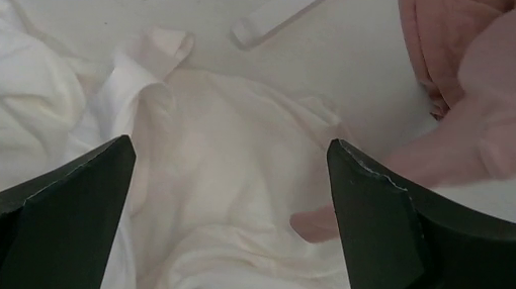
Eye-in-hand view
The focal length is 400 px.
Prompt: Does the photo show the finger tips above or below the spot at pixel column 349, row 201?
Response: above

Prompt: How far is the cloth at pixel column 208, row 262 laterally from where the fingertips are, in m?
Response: 0.03 m left

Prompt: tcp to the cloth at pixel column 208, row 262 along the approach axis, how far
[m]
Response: 0.04 m

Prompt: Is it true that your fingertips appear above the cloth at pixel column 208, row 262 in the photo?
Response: yes

